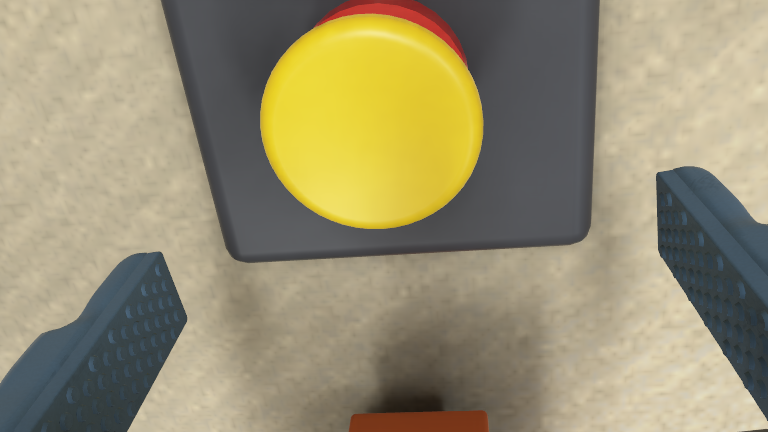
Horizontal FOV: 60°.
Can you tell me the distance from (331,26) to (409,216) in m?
0.05

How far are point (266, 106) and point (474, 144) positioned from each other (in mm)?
48

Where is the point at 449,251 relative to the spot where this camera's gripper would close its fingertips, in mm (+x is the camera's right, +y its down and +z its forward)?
(16, 4, 63)

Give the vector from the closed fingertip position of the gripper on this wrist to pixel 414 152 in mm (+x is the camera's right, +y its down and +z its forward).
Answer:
(2, -22, 1)

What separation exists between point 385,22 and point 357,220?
1.88 inches

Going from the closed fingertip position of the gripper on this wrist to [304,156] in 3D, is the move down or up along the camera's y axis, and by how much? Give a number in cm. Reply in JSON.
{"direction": "up", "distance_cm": 2.2}

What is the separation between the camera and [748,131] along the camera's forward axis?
0.646ft

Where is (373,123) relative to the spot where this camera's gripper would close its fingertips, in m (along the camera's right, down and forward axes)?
(-0.007, -0.029, -0.002)

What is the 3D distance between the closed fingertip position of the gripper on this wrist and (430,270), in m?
0.08

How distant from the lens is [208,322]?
247 mm

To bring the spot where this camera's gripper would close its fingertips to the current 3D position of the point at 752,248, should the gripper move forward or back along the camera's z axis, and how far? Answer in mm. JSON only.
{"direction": "back", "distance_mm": 46}

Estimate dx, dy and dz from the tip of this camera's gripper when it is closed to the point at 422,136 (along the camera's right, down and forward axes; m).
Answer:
(0.004, -0.026, -0.001)

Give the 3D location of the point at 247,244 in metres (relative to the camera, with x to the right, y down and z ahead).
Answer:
(-0.044, 0.009, 0.216)

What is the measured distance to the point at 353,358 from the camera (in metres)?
0.25

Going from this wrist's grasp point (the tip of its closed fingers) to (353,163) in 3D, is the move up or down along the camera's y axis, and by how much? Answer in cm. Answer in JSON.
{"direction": "up", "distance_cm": 2.0}

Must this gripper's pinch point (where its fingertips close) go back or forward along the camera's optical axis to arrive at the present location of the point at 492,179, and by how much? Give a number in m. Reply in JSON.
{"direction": "forward", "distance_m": 0.046}

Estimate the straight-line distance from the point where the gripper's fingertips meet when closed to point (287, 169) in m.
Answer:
0.03

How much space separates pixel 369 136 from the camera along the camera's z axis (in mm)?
152

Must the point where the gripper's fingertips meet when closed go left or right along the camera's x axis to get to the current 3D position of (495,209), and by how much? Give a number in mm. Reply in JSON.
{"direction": "right", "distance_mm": 29}

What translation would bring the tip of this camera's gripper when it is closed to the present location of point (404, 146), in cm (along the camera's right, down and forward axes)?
(0.0, -2.4, 0.0)
